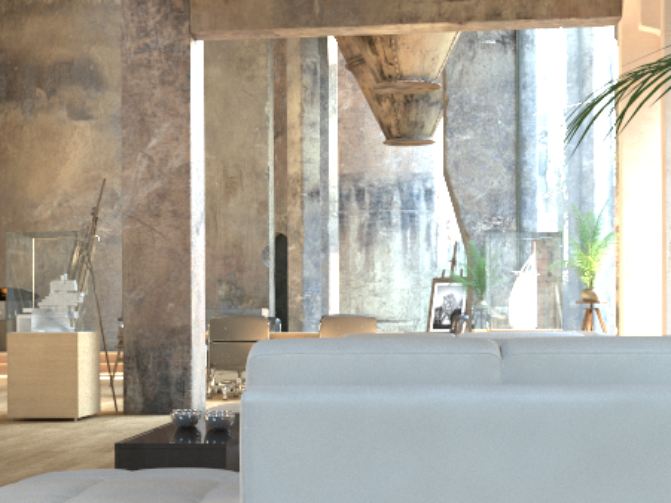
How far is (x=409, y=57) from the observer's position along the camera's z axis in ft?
51.4

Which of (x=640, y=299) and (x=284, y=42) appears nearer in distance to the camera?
(x=640, y=299)

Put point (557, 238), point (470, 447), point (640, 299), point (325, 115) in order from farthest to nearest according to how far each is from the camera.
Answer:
point (557, 238)
point (325, 115)
point (640, 299)
point (470, 447)

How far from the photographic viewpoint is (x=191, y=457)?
4.19 m

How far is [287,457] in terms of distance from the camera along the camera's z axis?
2550 millimetres

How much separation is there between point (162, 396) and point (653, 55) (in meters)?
5.05

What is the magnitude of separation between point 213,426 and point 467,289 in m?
14.2

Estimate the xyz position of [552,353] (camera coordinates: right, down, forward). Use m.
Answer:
(0.43, 0.21, 2.65)

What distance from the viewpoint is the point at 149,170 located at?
37.4 ft

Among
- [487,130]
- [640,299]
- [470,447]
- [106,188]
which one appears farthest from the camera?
[106,188]

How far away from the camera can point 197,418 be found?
4.82 meters

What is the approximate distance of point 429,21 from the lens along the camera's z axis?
11308 mm

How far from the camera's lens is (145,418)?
35.1 ft

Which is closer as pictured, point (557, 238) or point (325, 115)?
point (325, 115)

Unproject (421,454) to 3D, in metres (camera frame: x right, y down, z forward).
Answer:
(0.17, 0.39, 2.53)

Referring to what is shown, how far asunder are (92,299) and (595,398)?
109ft

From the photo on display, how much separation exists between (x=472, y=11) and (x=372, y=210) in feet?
44.3

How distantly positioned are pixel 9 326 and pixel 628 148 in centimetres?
3160

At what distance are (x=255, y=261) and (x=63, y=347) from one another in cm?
797

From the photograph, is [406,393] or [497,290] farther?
[497,290]

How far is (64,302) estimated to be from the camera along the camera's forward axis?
24130mm

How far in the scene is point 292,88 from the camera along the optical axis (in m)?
17.6

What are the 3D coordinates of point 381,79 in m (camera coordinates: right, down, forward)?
(0.54, -2.05, 15.92)
